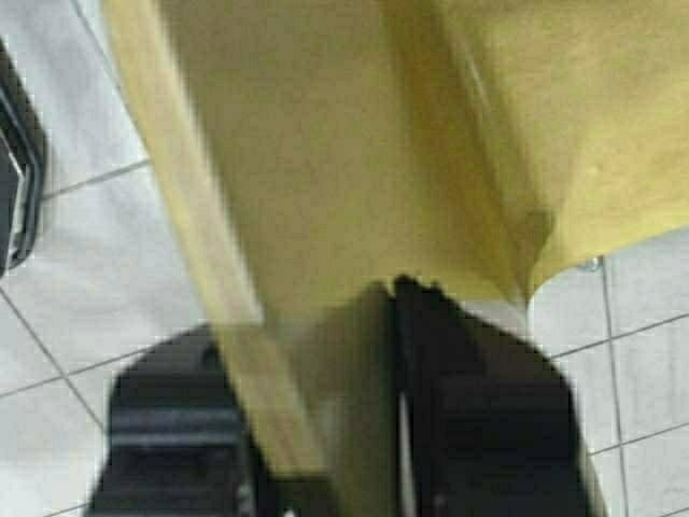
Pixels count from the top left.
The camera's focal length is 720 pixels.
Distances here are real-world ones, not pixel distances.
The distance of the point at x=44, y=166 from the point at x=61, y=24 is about 0.187 metres.
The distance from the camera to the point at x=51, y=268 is 0.962 metres.
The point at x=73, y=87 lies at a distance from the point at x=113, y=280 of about 0.269 metres.
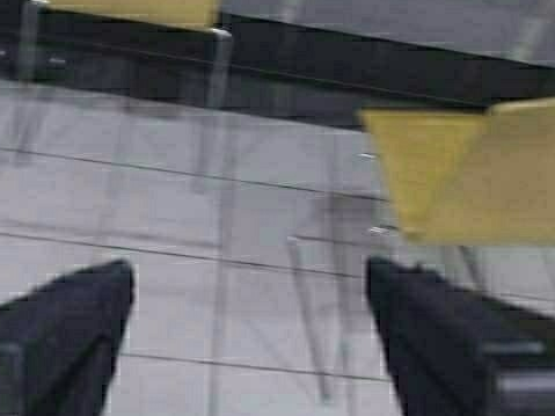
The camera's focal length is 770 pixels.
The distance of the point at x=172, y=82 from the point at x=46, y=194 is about 0.564 metres.
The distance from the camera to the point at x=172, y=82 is 2.205 metres.
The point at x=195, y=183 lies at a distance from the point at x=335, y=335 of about 0.533 metres.
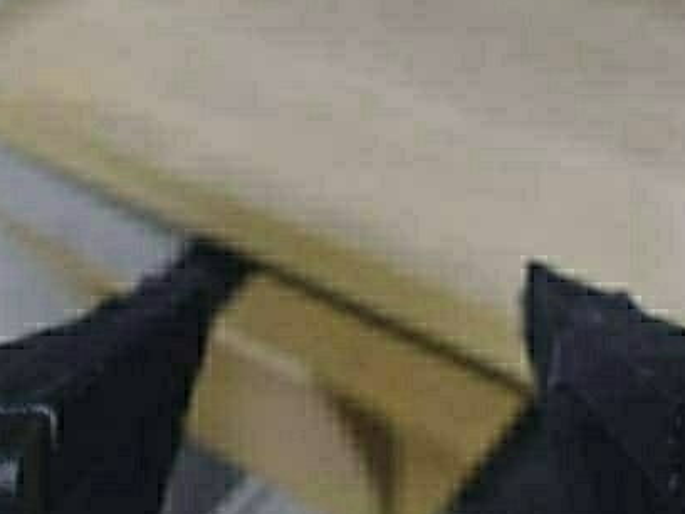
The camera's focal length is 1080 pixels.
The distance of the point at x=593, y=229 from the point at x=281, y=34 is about 0.434 metres.
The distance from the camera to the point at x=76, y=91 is 1.111 metres.
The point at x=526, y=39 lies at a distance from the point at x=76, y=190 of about 0.643 metres.
